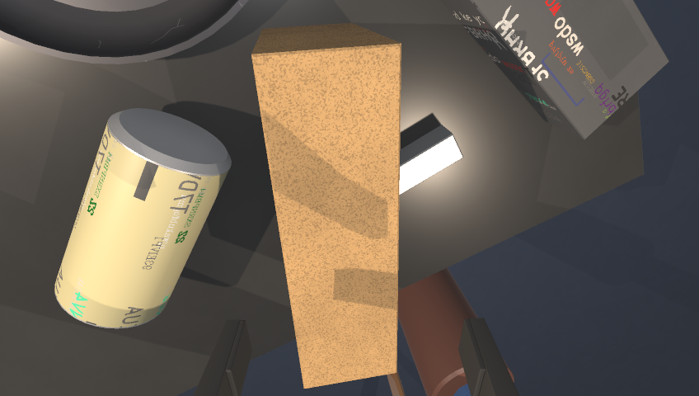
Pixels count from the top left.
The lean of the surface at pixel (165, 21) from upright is 66°.
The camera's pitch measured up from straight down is 29°.
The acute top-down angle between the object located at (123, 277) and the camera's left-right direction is 60°.
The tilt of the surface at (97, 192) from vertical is 46°.
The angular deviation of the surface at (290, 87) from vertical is 90°.
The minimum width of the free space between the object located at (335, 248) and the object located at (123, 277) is 1 inch.
